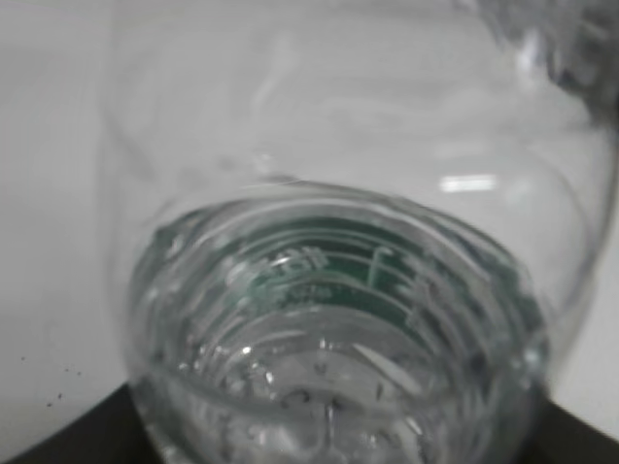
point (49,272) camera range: 7.7 in
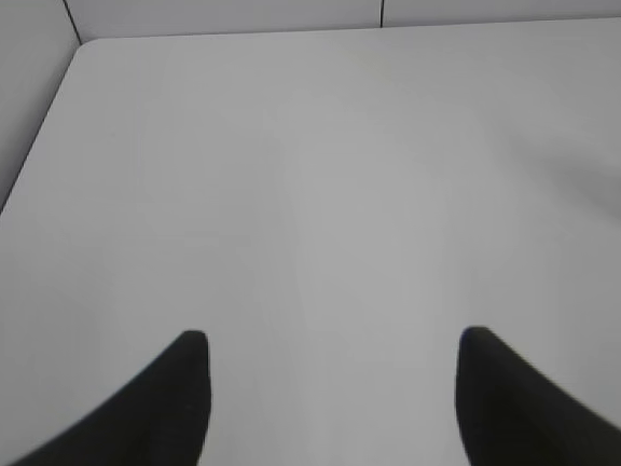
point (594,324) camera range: 15.9 in
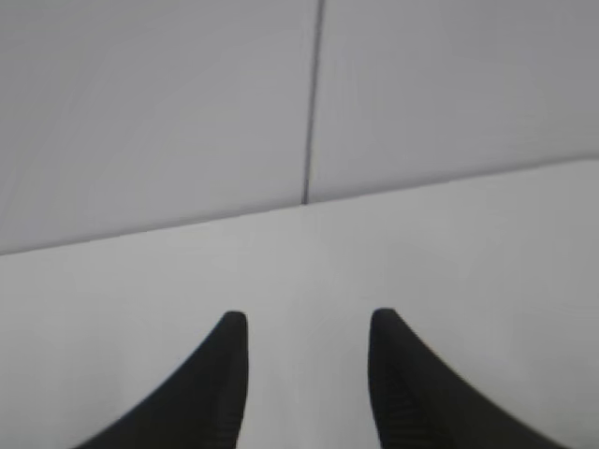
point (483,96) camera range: 16.1 in
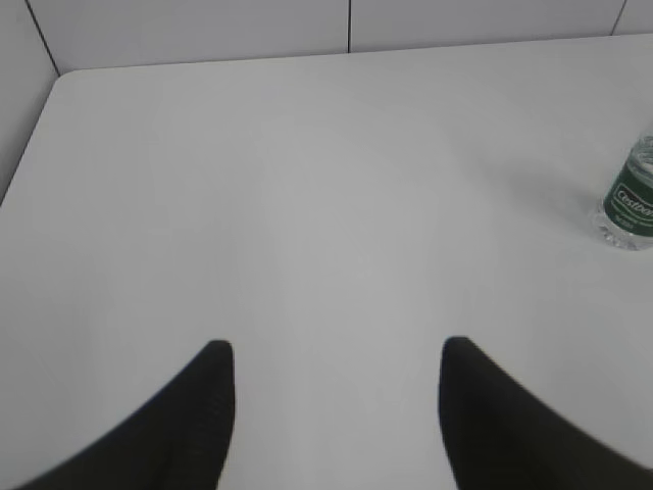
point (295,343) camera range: 15.7 in
